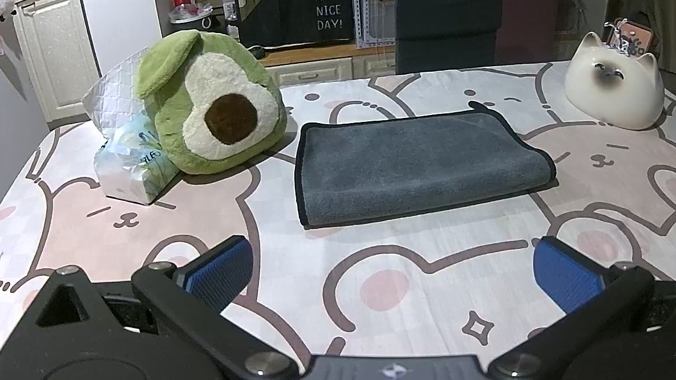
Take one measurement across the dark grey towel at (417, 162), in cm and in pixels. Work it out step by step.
True span: about 29.8 cm
Endpoints: (295, 177), (537, 149)
Apparent span = sqrt((537 - 295)^2 + (177 - 149)^2) = 244 px
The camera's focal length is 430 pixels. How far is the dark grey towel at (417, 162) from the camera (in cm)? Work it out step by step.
Depth = focal length * true span / apparent span = 430 * 29.8 / 244 = 52.5 cm
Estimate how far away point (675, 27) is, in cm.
252.3
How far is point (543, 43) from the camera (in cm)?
219.3
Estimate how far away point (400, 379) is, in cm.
5.7
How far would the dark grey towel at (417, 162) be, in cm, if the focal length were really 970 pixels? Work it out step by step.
Depth = focal length * true span / apparent span = 970 * 29.8 / 244 = 118.5 cm
